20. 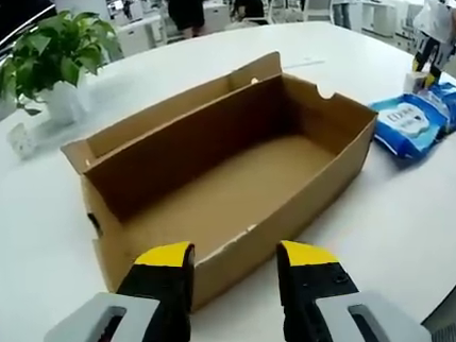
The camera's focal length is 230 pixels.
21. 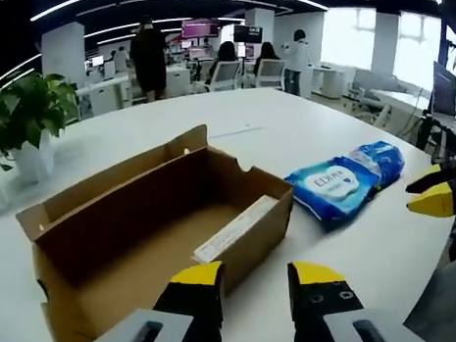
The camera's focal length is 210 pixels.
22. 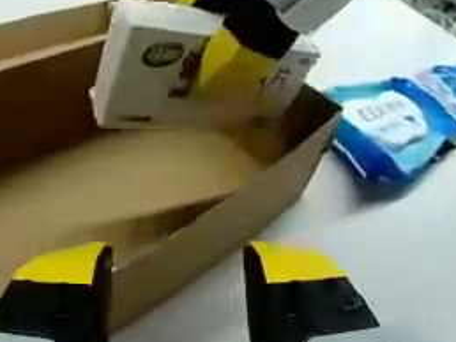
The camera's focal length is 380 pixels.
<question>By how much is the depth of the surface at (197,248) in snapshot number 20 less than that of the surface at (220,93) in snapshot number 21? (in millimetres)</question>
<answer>831 millimeters</answer>
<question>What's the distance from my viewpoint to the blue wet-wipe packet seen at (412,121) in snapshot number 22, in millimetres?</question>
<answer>approx. 356 millimeters</answer>
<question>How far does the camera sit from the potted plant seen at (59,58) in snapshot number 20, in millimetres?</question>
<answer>approx. 347 millimeters</answer>
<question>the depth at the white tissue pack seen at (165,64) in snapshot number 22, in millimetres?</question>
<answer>approx. 166 millimeters</answer>
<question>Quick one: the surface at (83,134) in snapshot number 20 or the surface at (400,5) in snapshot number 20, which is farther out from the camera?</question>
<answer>the surface at (400,5) in snapshot number 20</answer>
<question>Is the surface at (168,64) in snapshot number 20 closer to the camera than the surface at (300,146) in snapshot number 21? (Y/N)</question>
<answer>N</answer>
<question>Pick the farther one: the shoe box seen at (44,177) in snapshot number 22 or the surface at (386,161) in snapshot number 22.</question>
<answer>the surface at (386,161) in snapshot number 22</answer>
